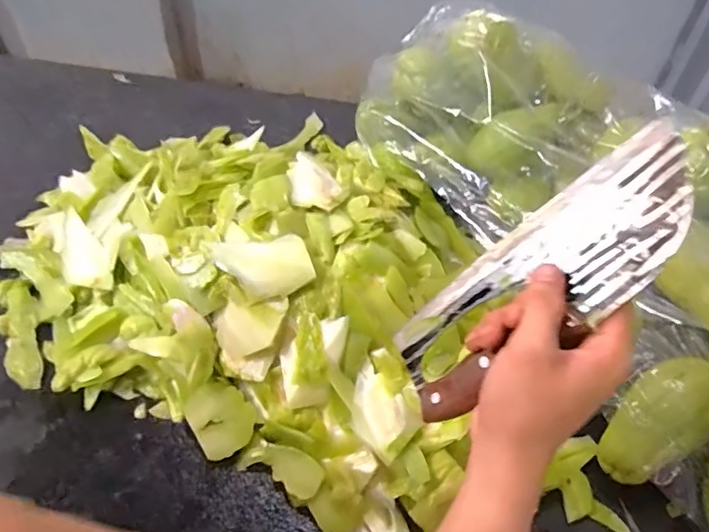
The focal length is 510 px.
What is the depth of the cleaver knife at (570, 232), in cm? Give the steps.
Edge pixels: (417, 389), (687, 168)
Actual size across the line of sight ≈ 22.0 cm
Size in pixels = √((687 − 417)² + (389 − 168)²) = 349 px
Distance from the camera = focal length × actual size / size in pixels = 510 × 22.0 / 349 = 32.1 cm
